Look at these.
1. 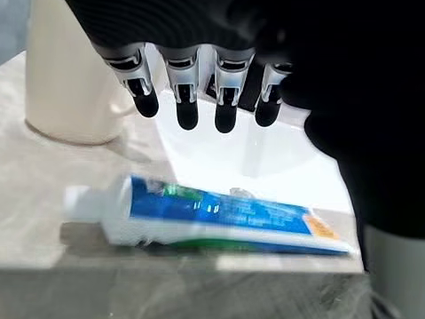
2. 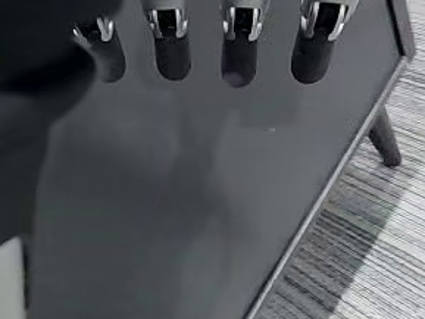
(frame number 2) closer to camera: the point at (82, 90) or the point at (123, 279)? the point at (82, 90)
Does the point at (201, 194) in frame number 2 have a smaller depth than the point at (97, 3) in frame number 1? no
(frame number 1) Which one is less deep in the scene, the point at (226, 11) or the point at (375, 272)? the point at (226, 11)
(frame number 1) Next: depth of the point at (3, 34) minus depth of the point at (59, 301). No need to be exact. 348 mm
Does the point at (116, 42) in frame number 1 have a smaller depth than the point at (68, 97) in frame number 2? no
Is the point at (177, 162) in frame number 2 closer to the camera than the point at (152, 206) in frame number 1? no
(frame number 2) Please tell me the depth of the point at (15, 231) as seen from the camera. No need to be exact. 70 mm
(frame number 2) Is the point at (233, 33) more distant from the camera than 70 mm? yes
